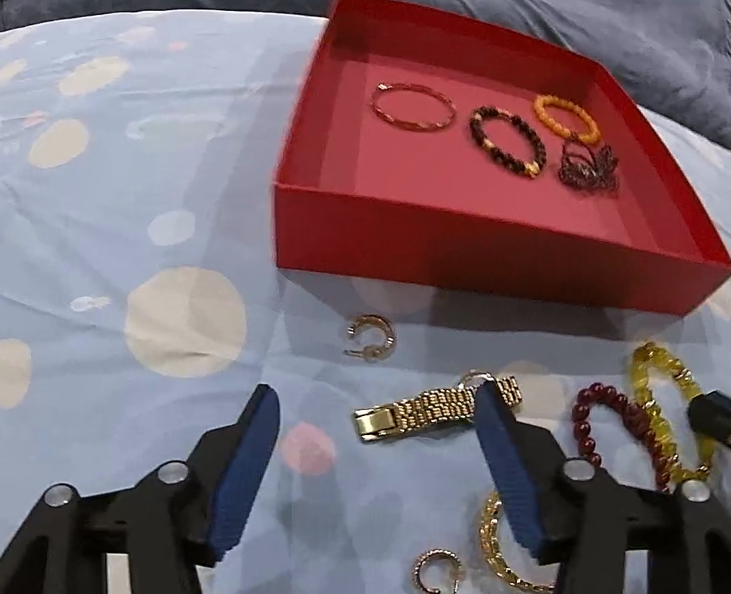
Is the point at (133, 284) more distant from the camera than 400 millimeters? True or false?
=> false
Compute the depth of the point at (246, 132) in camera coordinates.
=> roughly 227 millimeters
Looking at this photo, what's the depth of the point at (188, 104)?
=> roughly 236 millimeters
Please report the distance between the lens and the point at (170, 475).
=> roughly 72 millimeters
